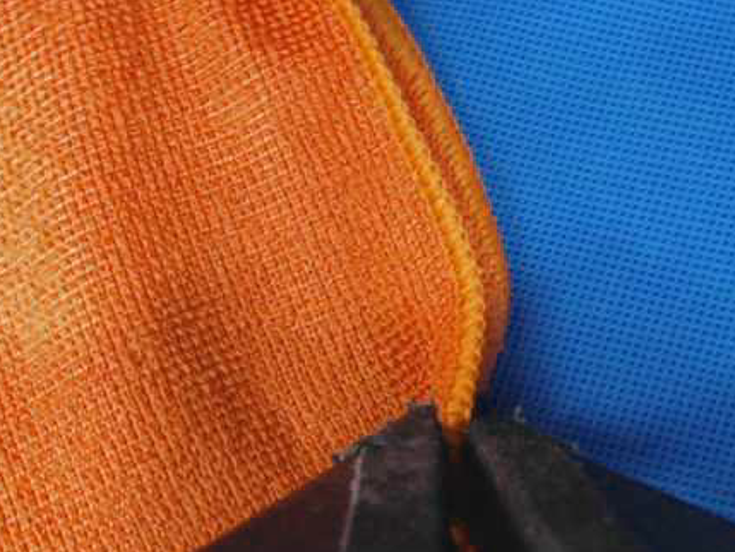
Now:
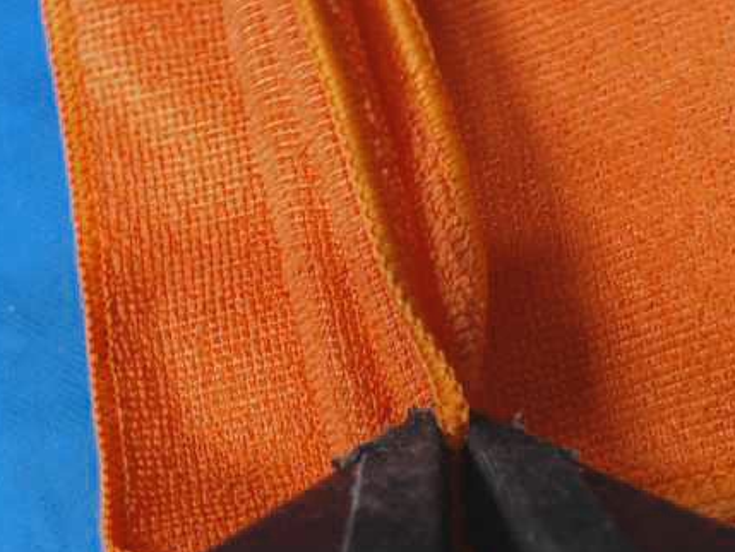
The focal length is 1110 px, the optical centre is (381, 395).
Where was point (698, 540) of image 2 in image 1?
on the gripper
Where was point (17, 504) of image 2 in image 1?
out of view
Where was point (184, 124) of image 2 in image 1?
out of view
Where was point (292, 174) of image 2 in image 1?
out of view
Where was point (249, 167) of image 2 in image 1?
out of view
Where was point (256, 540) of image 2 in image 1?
on the gripper
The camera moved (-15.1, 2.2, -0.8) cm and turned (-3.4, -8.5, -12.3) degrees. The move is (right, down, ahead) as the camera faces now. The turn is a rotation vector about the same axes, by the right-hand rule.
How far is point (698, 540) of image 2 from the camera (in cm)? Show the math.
Match in image 1: it moves with the camera, so can't triangulate
Estimated depth ≈ 9.6 cm
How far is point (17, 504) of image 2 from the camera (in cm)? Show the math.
Match in image 1: out of view, so can't triangulate
Estimated depth ≈ 21.9 cm
